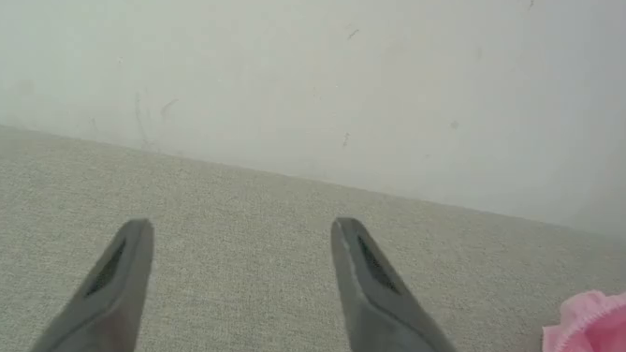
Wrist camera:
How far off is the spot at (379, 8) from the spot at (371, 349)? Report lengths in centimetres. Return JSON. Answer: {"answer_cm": 49.9}
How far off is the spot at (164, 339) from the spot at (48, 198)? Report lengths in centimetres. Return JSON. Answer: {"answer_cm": 16.0}
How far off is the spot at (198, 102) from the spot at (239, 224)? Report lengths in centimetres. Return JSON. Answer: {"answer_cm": 27.2}
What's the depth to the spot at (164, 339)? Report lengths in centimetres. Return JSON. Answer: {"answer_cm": 23.2}
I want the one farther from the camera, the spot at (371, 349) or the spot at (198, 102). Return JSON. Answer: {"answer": "spot at (198, 102)"}
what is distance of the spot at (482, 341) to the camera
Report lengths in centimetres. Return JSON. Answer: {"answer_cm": 29.1}
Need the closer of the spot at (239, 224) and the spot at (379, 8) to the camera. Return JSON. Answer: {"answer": "spot at (239, 224)"}
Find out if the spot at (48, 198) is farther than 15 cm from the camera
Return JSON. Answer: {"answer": true}
